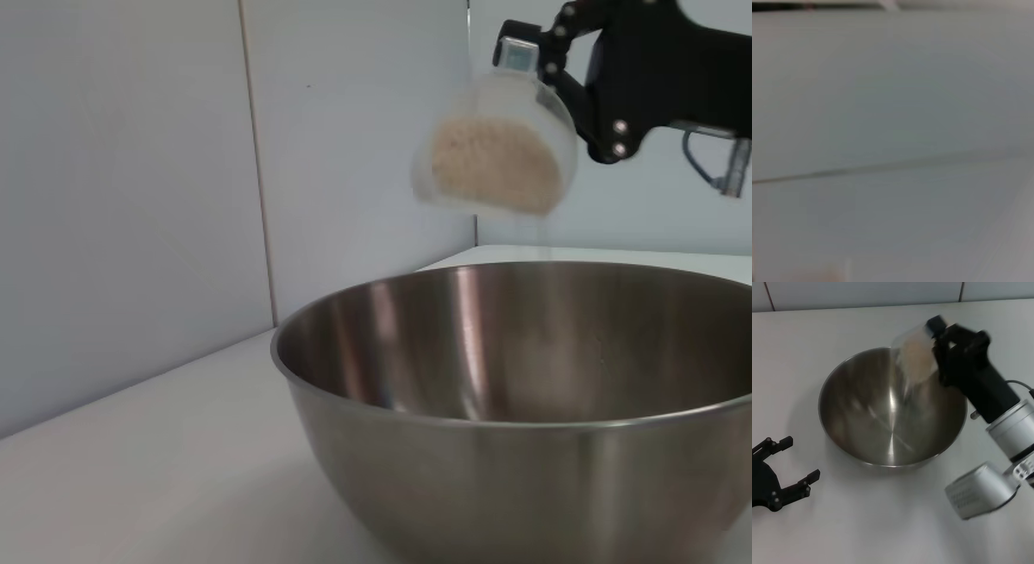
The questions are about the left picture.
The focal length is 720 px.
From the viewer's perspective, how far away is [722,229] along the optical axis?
771 mm

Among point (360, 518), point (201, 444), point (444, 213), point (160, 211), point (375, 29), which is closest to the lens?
point (360, 518)

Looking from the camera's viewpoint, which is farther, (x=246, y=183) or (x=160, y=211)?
(x=246, y=183)

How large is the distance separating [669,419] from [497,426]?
0.05 metres

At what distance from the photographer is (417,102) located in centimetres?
80.5

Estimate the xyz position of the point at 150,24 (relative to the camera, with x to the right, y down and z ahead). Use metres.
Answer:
(-0.160, -0.183, 0.518)

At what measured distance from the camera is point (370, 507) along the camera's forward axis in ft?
0.86

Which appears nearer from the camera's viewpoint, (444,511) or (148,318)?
(444,511)

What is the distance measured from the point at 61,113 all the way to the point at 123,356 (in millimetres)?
172

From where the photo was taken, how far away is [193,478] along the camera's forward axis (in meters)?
0.38

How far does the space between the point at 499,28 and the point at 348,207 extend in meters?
0.32

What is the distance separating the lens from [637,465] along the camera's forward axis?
21.6 cm

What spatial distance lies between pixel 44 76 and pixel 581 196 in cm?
59.8

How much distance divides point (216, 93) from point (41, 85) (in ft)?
0.47

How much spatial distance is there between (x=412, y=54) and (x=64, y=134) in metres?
0.43

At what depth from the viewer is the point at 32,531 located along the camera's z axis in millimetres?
341

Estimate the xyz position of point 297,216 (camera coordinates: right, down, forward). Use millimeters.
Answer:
(-72, -60, 656)

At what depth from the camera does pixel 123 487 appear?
1.232 feet

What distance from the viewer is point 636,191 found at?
815 millimetres

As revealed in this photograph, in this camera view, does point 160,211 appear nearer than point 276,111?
Yes

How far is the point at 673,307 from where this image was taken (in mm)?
351

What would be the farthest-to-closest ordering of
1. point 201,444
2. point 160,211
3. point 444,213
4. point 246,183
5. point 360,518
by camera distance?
point 444,213 > point 246,183 > point 160,211 > point 201,444 > point 360,518

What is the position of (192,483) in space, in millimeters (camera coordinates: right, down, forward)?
(-95, 104, 374)
